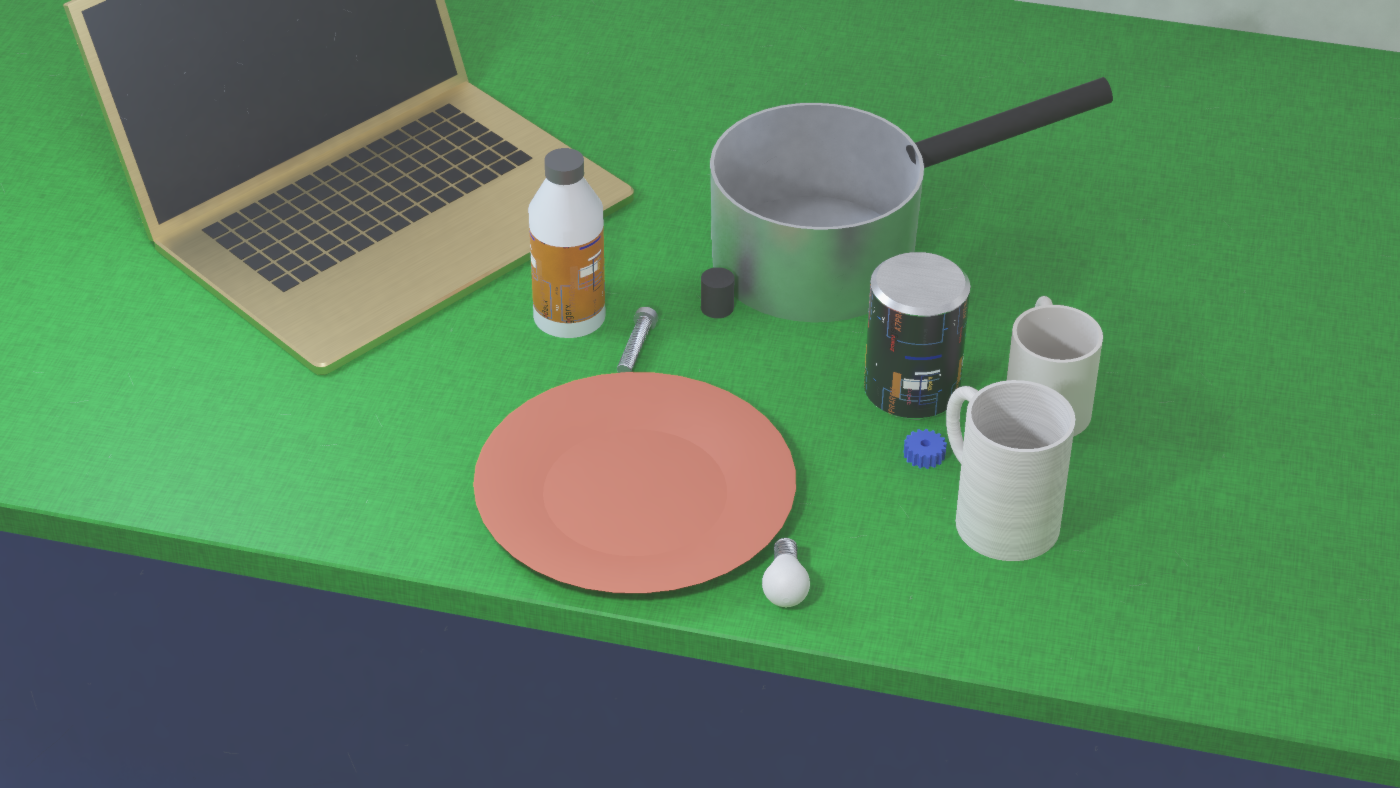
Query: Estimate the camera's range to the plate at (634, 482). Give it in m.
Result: Around 1.87 m.
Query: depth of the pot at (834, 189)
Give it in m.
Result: Around 2.13 m.
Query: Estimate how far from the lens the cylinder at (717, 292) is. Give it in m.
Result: Around 2.00 m.
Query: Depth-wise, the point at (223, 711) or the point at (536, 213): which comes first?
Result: The point at (536, 213).
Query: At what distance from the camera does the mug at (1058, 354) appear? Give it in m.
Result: Around 1.94 m.
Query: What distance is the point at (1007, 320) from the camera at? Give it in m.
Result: Around 2.02 m.
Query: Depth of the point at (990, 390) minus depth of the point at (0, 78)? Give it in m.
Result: Around -0.47 m.
